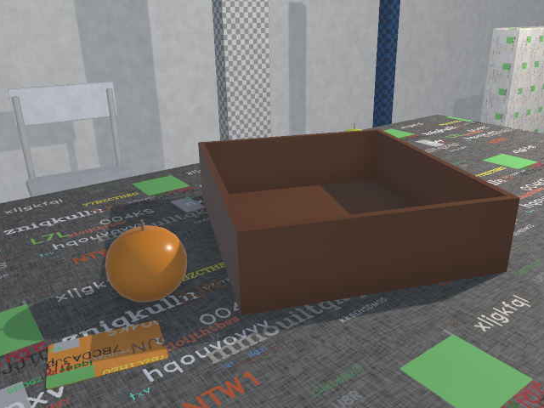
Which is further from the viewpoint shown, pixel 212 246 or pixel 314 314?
pixel 212 246

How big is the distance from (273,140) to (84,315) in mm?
361

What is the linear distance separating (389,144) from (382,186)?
0.067 m

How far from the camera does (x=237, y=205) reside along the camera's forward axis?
2.180ft

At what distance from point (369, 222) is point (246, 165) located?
30.5 centimetres

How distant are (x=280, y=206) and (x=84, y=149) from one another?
7.451 ft

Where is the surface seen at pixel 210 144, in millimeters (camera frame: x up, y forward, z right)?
(83, 673, -85)

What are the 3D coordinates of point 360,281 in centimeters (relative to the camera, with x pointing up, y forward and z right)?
(-7.2, 44.7, 8.2)

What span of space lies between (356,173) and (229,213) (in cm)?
35.6

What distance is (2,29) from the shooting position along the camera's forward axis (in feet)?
7.579

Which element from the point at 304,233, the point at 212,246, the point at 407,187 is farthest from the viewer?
the point at 407,187

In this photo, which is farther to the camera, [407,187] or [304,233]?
[407,187]

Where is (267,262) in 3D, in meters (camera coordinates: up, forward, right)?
(-0.050, 0.415, -0.004)

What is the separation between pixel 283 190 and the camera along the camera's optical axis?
0.714 m

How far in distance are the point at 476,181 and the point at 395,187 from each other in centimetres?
18.4

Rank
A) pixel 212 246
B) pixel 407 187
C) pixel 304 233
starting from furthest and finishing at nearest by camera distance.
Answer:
pixel 407 187 → pixel 212 246 → pixel 304 233

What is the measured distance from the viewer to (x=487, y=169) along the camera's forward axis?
0.801 m

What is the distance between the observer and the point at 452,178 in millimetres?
548

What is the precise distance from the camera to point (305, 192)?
70.6 cm

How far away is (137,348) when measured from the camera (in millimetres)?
389

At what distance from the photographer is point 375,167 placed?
0.746m

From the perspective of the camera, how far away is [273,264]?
0.418m
